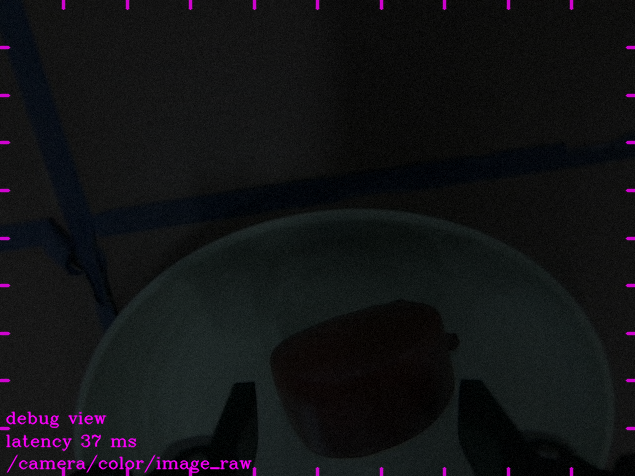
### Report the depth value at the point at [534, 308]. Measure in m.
0.17 m.

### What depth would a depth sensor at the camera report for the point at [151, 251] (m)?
0.17 m.

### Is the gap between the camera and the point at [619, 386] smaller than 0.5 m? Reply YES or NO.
YES.

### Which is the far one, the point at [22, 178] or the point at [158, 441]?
The point at [158, 441].

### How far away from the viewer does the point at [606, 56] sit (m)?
0.15 m.

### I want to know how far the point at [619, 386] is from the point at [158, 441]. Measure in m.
0.20 m.

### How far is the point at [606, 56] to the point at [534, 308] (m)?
0.09 m.

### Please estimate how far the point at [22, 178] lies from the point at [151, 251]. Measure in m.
0.05 m.

